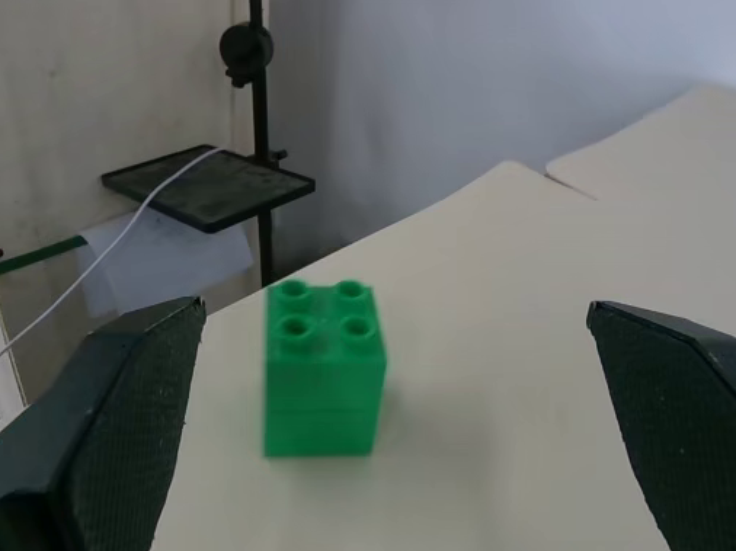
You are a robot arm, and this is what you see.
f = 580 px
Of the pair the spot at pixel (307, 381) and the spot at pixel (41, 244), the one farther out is the spot at pixel (41, 244).
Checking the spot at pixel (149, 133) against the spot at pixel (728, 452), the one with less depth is the spot at pixel (728, 452).
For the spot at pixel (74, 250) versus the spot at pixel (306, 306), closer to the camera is the spot at pixel (306, 306).
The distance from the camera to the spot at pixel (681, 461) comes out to 7.6 cm.
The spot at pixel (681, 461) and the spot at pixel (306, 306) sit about 12.7 cm from each other.
